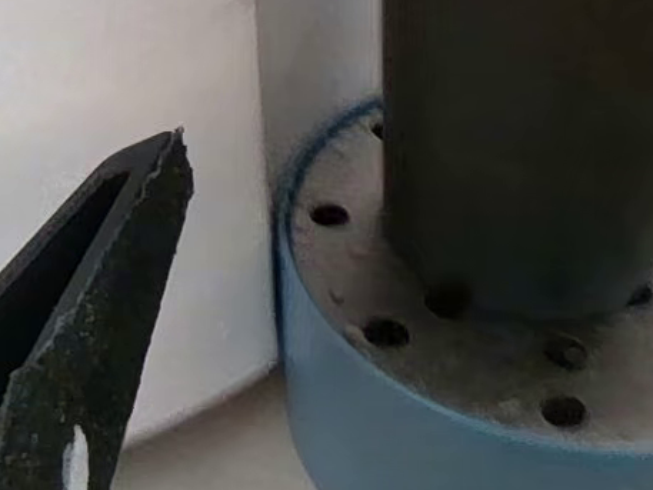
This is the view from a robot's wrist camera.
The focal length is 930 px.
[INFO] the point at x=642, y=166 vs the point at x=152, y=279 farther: point at x=642, y=166
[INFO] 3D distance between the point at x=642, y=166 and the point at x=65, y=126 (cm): 8.9
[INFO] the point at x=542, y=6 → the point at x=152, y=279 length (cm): 6.5
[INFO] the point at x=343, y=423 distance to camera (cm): 17.5
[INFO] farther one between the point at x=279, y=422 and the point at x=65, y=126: point at x=279, y=422
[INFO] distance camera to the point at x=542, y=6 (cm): 12.9
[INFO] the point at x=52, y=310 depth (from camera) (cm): 10.3
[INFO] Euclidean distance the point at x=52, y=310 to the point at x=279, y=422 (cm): 11.3
